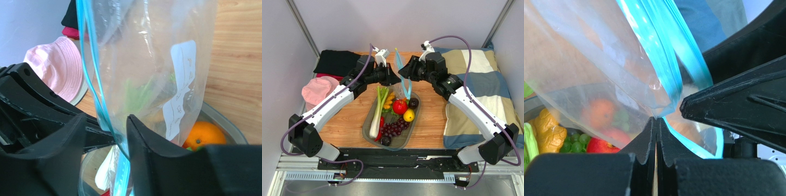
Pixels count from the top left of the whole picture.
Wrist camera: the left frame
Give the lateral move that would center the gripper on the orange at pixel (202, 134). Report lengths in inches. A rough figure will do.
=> About 7 inches to the right.
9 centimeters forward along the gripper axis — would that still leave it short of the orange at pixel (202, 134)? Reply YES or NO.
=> NO.
